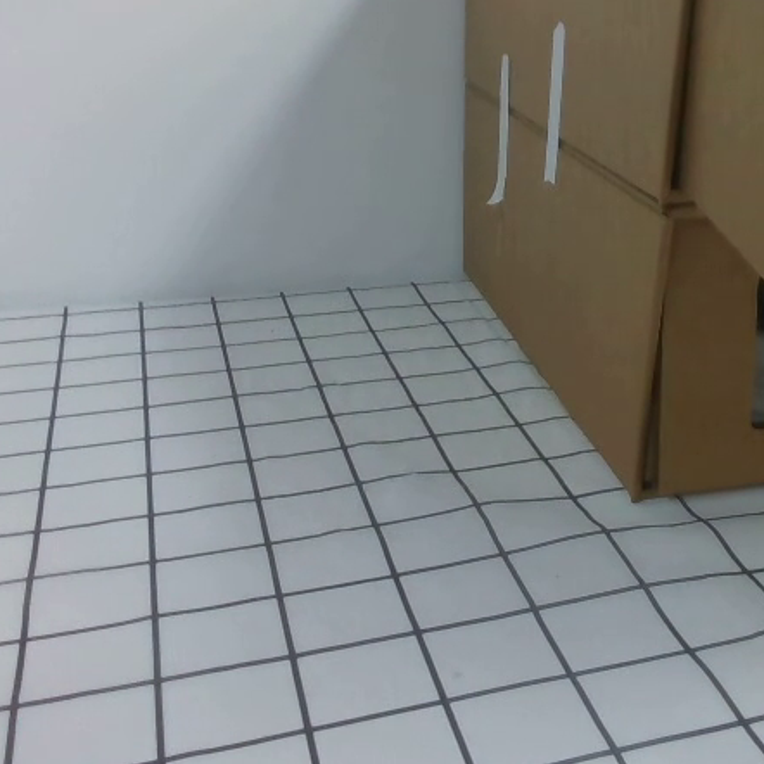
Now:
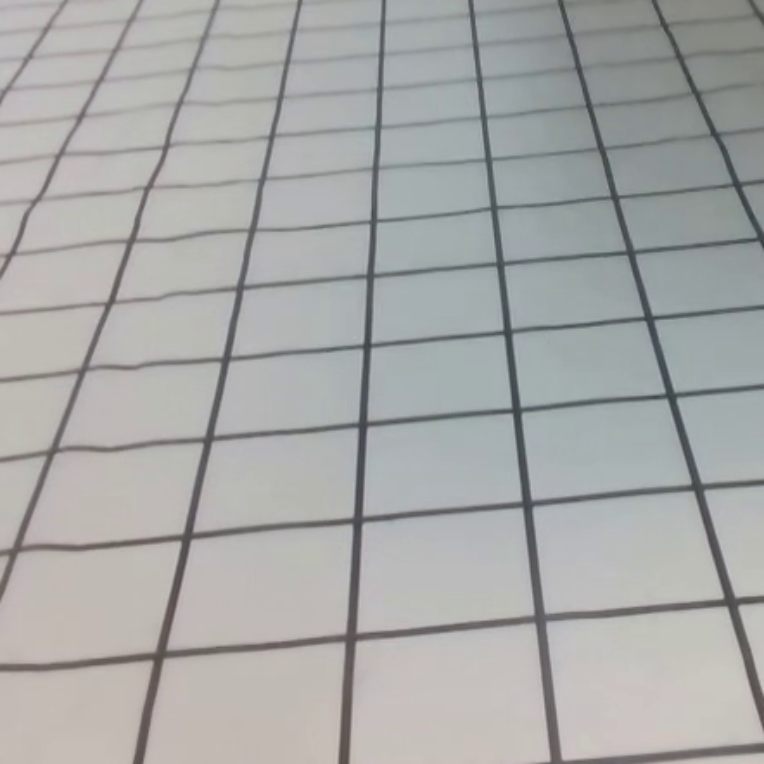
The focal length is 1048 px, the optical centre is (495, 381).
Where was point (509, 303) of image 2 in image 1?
[164, 725]
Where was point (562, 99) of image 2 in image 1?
[231, 493]
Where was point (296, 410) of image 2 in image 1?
out of view
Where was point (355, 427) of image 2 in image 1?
out of view
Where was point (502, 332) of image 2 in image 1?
[155, 761]
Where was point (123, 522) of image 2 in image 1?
out of view
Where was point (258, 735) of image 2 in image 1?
out of view
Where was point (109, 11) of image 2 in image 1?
out of view
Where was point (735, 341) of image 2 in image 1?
[391, 747]
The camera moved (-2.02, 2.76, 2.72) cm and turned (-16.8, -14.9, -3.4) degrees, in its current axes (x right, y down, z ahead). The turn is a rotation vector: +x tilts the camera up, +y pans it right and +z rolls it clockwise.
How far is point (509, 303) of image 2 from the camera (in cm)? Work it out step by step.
Match in image 1: (164, 725)
Lens distortion: small
With the camera's turn undone = (164, 725) rotated by (16.8, 14.9, 3.4) degrees = (448, 386)
Shift in y = 386 - 303 = 83 px
Pixels from centre = 386 - 381 = 5 px
Depth = (focal length × move down - pixels from centre × move ahead) / shift = (1048 × 2.76 - 5 × 2.72) / 83 = (2892.48 - 13.6) / 83 = 2878.88 / 83 = 34.7 cm
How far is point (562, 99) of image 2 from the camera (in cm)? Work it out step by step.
Match in image 1: (231, 493)
Lens distortion: small
With the camera's turn undone = (231, 493) rotated by (16.8, 14.9, 3.4) degrees = (512, 175)
Shift in y = 175 - 99 = 76 px
Pixels from centre = 175 - 381 = -206 px
Depth = (focal length × move down - pixels from centre × move ahead) / shift = (1048 × 2.76 - (-206) × 2.72) / 76 = (2892.48 - (-560.32)) / 76 = 3452.8 / 76 = 45.4 cm
